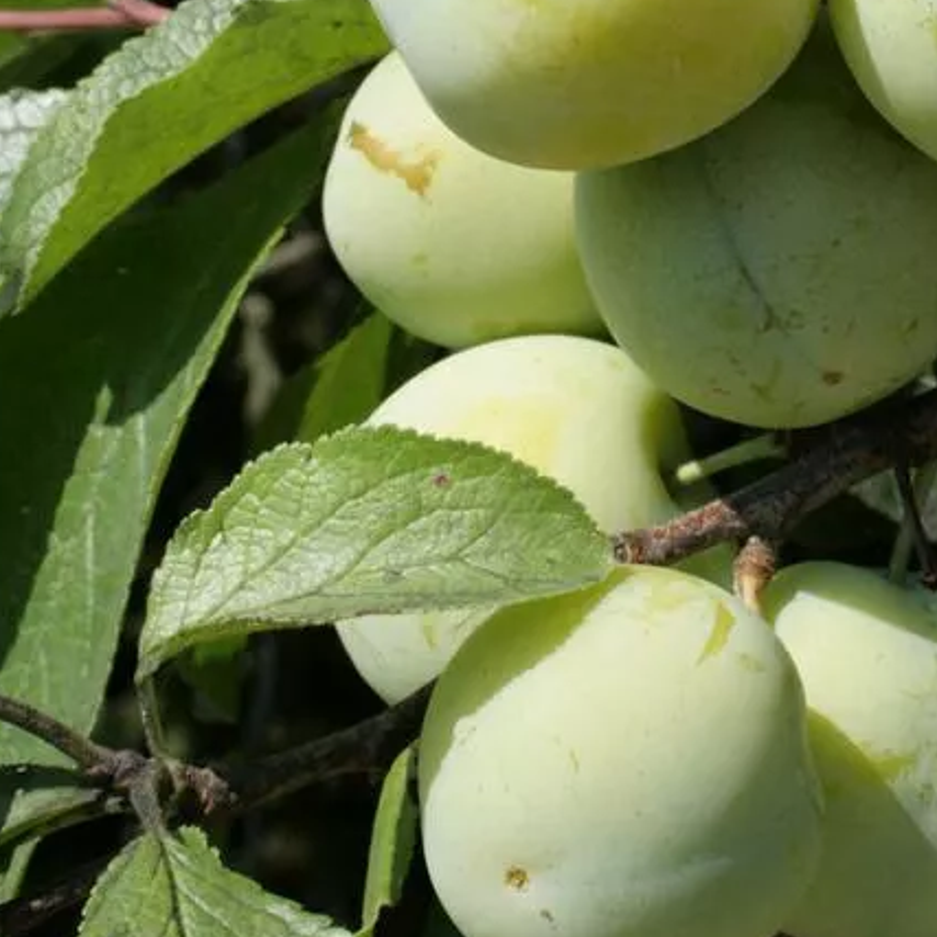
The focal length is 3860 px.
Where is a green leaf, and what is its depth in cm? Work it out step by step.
Position in the image: (369, 540)
Edge pixels: (156, 573), (582, 512)
Apparent size = √((582 − 156)² + (573 − 512)²) = 430 px
Actual size ≈ 3.8 cm
Distance from the camera = focal length × actual size / apparent size = 3860 × 3.8 / 430 = 34.1 cm
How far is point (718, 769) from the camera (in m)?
0.322
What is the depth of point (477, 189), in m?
0.375
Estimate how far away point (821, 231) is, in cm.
34.2
